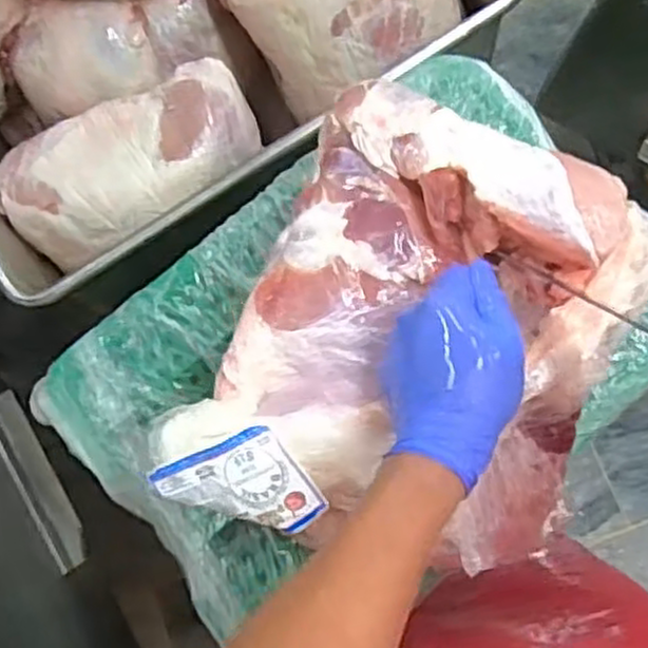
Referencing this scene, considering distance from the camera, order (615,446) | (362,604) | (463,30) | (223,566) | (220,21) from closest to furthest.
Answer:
(362,604) → (223,566) → (463,30) → (220,21) → (615,446)

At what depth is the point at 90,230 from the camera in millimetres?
920

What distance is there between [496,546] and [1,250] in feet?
2.010

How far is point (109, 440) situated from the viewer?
2.321 ft

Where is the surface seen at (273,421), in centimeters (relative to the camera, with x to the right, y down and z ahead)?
(-3.2, 6.2, 51.8)

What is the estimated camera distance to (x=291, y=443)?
0.515 meters

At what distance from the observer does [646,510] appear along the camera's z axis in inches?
53.29

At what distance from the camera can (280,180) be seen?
75.1cm

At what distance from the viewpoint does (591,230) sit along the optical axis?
1.825 ft

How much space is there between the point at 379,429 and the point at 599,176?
244 mm

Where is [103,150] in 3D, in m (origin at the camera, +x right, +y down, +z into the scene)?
(-0.247, -0.195, 0.881)

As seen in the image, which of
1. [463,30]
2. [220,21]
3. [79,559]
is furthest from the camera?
[79,559]

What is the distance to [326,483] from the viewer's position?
537mm

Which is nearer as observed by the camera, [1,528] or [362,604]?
[362,604]

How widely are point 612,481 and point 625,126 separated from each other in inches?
23.57

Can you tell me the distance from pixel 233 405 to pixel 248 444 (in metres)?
0.038

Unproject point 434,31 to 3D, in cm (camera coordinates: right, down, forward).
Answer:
(13.0, -34.7, 92.1)

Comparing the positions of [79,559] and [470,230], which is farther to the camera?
[79,559]

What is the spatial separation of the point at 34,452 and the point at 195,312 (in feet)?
1.775

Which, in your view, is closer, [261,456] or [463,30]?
[261,456]

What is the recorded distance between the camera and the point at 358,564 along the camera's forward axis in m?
0.402

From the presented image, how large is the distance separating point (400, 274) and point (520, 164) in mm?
119

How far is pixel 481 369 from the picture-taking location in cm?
46.4
